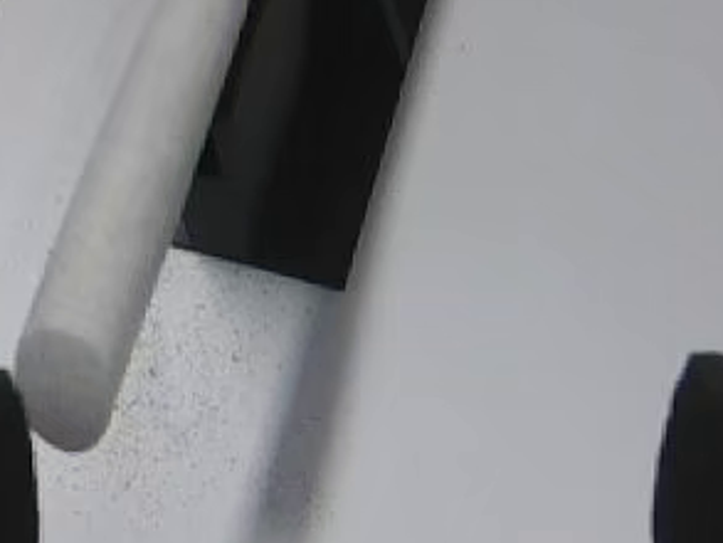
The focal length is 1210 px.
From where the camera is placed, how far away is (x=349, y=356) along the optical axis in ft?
1.195

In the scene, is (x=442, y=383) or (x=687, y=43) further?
(x=687, y=43)

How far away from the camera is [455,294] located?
371 mm

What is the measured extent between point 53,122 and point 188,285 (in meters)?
0.069

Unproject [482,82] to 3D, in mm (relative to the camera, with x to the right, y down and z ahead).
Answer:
(39, -61, 390)

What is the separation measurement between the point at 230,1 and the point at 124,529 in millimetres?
169

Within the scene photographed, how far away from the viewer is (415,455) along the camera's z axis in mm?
357

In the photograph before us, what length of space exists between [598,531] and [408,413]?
6.4 cm

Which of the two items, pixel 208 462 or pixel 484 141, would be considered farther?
pixel 484 141

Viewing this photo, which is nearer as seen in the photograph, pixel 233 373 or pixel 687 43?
pixel 233 373

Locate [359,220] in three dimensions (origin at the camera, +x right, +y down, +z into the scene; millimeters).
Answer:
(-1, -16, 372)

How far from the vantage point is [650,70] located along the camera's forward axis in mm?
394

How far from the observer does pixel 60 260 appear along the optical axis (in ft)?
0.708

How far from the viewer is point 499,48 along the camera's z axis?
1.292 ft

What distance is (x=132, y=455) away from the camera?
0.354m

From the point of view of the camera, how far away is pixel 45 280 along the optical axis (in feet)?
0.707

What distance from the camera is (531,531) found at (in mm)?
353

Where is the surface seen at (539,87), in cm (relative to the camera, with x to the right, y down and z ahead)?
(5.8, -6.0, 39.0)

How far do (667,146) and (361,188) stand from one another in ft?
0.328

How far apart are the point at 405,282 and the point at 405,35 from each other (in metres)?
0.082
